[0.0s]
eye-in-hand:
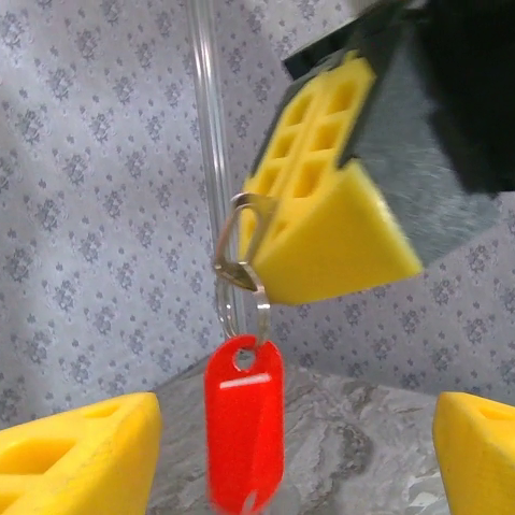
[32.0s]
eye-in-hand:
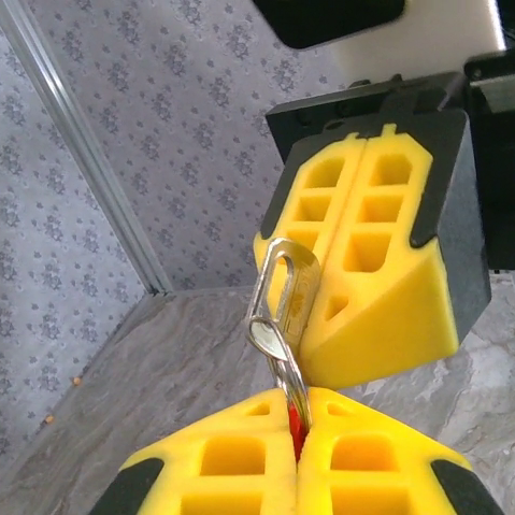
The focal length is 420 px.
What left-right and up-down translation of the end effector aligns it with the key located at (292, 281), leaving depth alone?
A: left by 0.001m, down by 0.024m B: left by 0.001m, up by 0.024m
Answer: B
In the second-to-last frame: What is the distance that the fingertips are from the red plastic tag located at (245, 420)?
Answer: 0.016m
